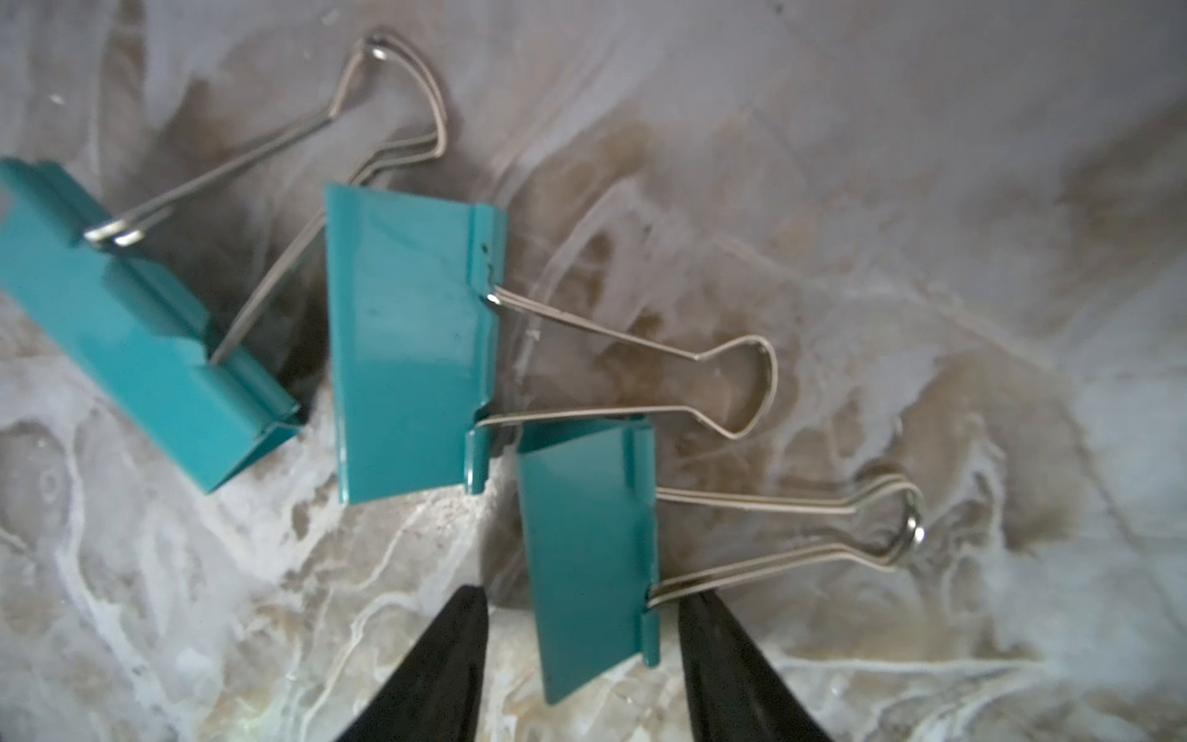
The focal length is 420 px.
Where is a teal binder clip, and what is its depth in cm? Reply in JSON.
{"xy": [591, 493], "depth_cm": 7.5}
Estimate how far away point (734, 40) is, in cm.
6.8
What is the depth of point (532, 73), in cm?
7.2
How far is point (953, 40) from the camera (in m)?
0.066
